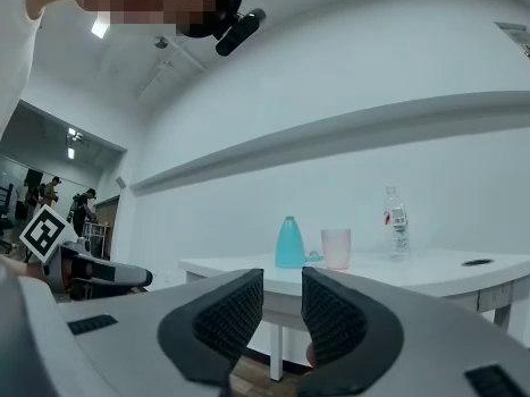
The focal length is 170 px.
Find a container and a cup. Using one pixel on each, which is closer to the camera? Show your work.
Container: pixel (288, 243), depth: about 43.8 cm
Cup: pixel (336, 248), depth: about 38.3 cm
Depths: 38.3 < 43.8
Closer to the camera: cup
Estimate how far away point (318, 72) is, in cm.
107.1
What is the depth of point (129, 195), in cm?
244.6
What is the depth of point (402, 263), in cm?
37.7
